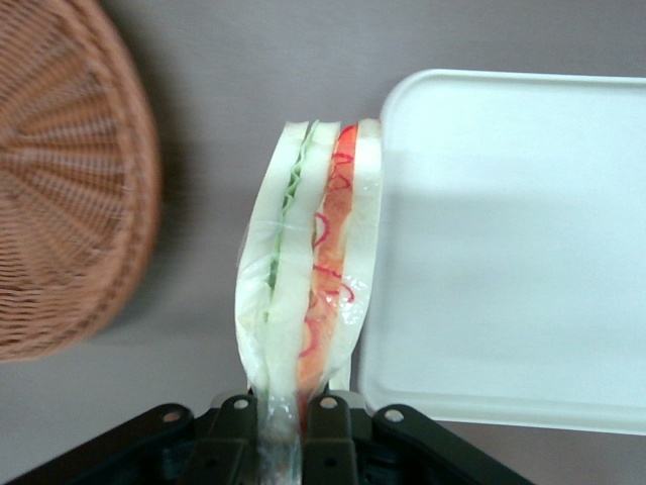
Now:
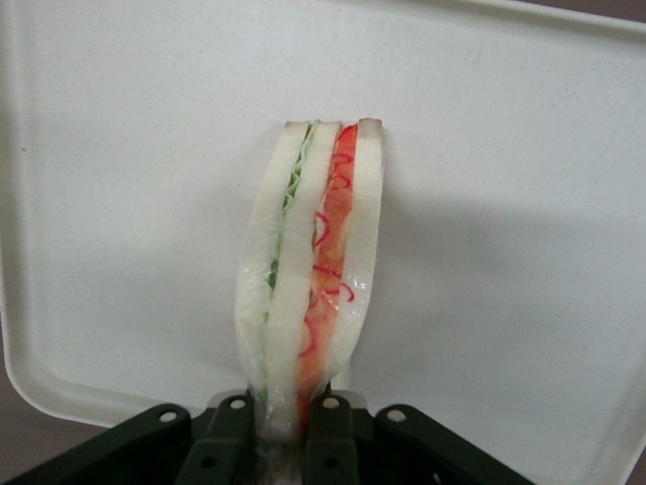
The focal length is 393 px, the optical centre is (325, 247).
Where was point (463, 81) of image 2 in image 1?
out of view
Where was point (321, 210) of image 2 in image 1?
moved
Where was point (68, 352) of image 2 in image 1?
[398, 367]
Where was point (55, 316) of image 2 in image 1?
[392, 342]
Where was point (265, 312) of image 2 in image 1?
moved
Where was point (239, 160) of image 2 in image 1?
[553, 210]
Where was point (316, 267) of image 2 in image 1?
moved
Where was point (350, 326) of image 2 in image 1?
moved
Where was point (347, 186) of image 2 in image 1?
moved
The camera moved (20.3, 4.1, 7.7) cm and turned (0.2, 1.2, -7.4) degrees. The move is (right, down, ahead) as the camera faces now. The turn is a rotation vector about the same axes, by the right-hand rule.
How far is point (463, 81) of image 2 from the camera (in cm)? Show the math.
In image 1: out of view, so can't triangulate
Estimated depth ~ 18.4 cm
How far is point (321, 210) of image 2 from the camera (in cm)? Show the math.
In image 1: it moved, so can't triangulate
Estimated depth ~ 15.4 cm
